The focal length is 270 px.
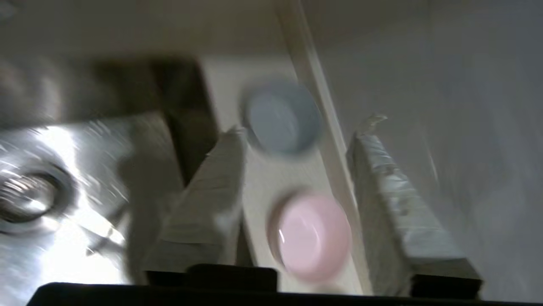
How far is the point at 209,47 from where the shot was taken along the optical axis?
40.3 centimetres

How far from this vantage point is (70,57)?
0.312 m

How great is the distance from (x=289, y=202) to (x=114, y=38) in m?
0.316

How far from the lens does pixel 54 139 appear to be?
46.3 centimetres

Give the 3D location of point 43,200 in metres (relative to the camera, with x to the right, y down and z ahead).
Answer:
(-0.373, 0.077, 0.441)

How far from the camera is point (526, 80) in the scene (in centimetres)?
23.7

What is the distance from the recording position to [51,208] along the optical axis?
444 millimetres

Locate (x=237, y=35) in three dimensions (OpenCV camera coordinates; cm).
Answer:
(-5.4, -18.5, 42.8)

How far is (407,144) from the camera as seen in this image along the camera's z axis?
0.343 metres

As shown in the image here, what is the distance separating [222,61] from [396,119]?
25.8cm

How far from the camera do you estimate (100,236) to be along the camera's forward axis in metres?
0.463

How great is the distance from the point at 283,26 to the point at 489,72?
310 millimetres

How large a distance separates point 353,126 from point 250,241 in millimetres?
224

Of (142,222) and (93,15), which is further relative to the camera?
(142,222)

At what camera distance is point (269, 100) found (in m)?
0.419

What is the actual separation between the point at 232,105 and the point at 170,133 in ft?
0.684

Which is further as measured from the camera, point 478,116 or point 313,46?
point 313,46

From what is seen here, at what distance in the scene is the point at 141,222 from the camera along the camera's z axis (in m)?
0.501

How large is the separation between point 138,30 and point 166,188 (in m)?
0.290

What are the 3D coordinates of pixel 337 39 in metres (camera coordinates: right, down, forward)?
(0.093, -0.163, 0.391)

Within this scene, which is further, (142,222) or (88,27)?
(142,222)
